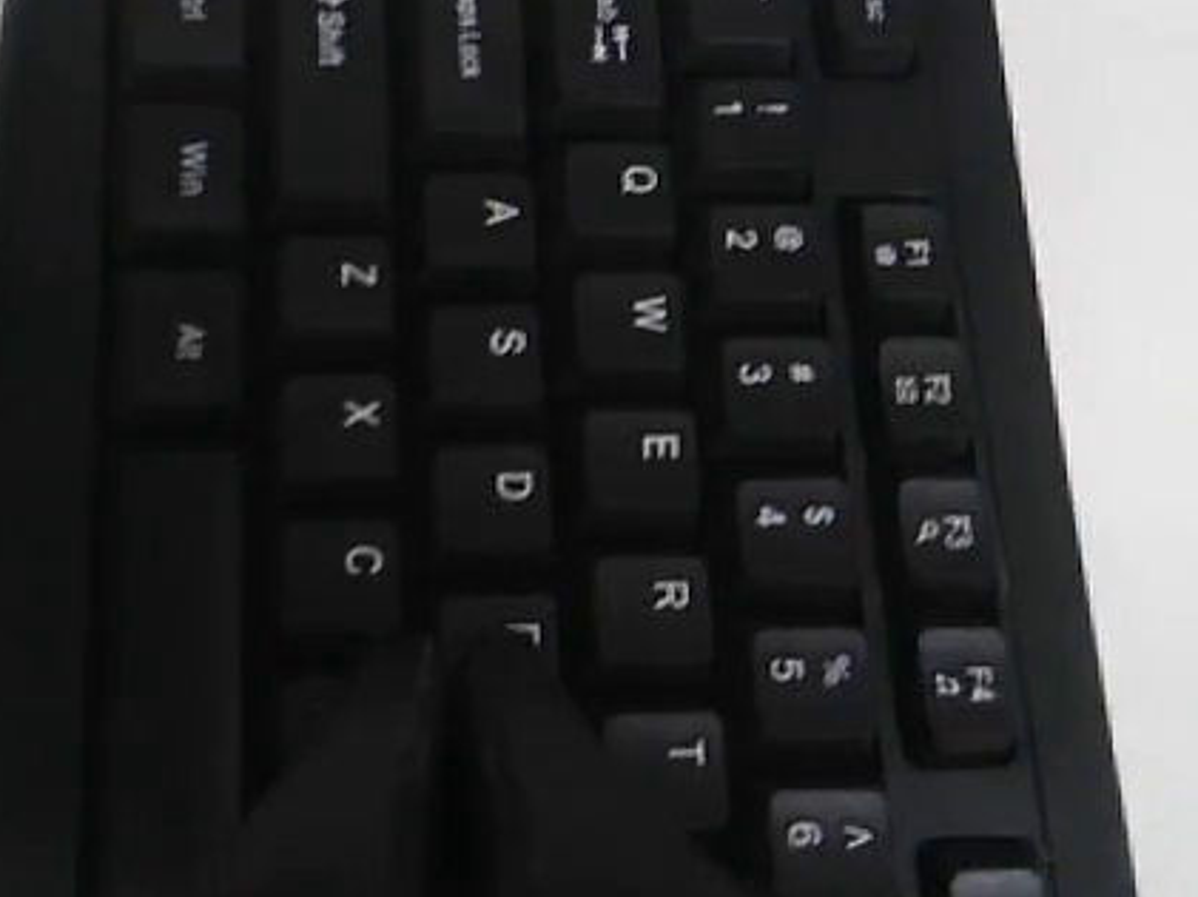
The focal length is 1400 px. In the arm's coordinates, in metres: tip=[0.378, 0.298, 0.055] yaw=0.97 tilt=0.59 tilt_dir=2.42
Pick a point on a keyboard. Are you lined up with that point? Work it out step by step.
Keyboard: pixel (553, 286)
Where the gripper would land: (392, 782)
Error right in the picture ~ 0.019 m
Error up in the picture ~ 0.065 m
Picture right, in the arm's axes = (cos(yaw), sin(yaw)) = (cos(0.97), sin(0.97)) = (0.565, 0.825)
Picture up, in the arm's axes = (-sin(yaw), cos(yaw)) = (-0.825, 0.565)
Move = error right * picture right + error up * picture up = 0.019 * (0.565, 0.825) + 0.065 * (-0.825, 0.565) = (-0.043, 0.052) m
Goal = tip + move = (0.378, 0.298) + (-0.043, 0.052) = (0.335, 0.350) m
Length of the move = sqrt((-0.043)**2 + 0.052**2) = 0.067 m
Lined up (within 0.02 m)? 0.067 >= 0.02, so no
